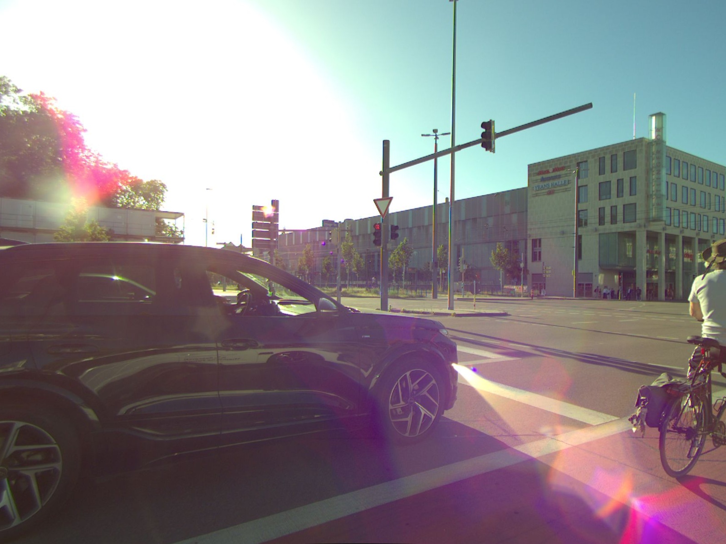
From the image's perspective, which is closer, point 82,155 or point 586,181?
point 82,155

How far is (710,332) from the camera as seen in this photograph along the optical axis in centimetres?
350

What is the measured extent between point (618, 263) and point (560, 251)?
8106 mm

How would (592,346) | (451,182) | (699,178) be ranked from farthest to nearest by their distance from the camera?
(699,178)
(451,182)
(592,346)

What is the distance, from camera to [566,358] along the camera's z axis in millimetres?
8070

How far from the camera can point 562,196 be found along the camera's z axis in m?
69.0

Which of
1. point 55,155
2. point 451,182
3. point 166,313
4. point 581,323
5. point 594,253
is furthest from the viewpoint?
point 594,253

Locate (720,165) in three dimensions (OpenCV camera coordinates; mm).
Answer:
(59135, -16948, 74053)

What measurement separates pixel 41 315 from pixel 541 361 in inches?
286

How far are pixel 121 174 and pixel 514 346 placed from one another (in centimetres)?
7117

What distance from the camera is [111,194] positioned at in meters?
56.6

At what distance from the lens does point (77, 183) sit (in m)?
48.7

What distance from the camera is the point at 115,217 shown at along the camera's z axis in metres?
44.1

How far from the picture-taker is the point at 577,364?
24.5 ft

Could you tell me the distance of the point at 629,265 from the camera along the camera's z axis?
67.4 m

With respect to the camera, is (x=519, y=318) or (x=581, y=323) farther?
(x=519, y=318)

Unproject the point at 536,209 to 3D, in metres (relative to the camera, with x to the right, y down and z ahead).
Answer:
(28.12, -9.81, 72.53)

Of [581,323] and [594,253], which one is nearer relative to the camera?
[581,323]

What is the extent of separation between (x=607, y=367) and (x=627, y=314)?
43.0ft

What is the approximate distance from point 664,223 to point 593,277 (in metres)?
12.3

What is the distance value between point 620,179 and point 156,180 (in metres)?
66.4

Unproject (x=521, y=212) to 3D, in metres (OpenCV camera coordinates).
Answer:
(26.61, -9.64, 75.27)

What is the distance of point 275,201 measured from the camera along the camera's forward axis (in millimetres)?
33481
